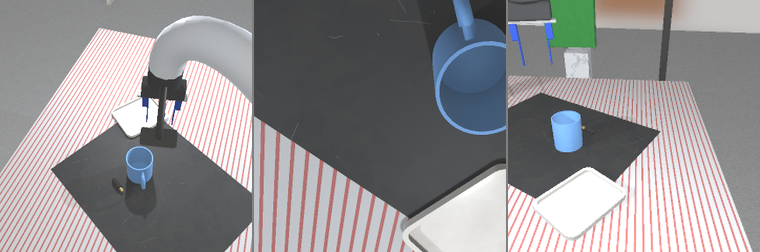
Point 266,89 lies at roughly 386 millimetres from the camera.
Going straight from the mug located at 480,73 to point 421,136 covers 94 millimetres.
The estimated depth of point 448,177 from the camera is 413 millimetres.
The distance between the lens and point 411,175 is 417 millimetres.
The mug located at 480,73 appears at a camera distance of 349 millimetres.
